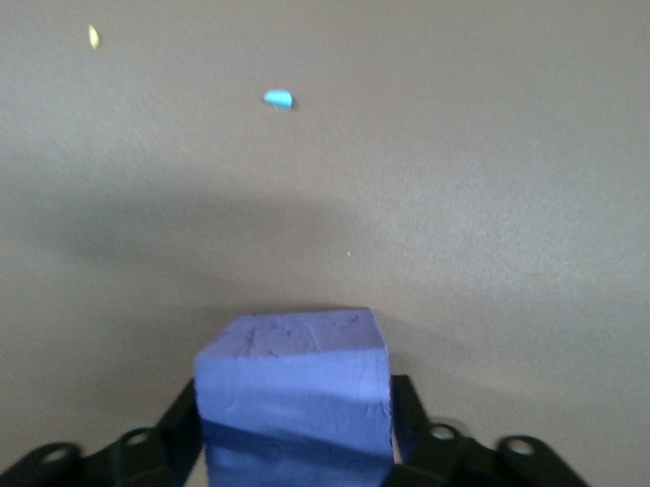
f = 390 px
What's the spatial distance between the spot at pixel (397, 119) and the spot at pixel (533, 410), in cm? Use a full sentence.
Going straight from the spot at pixel (397, 119) to the spot at pixel (533, 410) covers 15.1cm.

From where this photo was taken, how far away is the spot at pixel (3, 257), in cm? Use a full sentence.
The spot at pixel (3, 257) has a depth from the camera of 17.8cm.

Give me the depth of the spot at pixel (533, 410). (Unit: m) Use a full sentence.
Seen from the camera, the spot at pixel (533, 410) lies at a depth of 0.185m.

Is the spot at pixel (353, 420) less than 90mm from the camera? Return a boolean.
False

